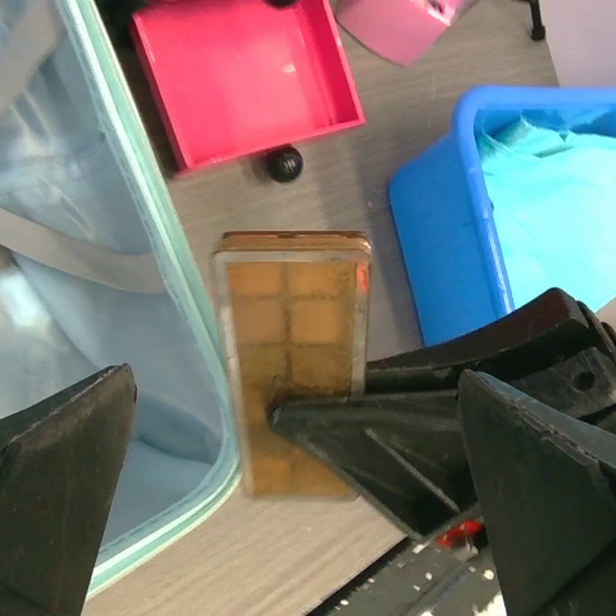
The approach depth from the fingertips to the grey strap is about 0.152 m.
The lateral move that lines the hand up with the grey strap is 0.165 m to the left.
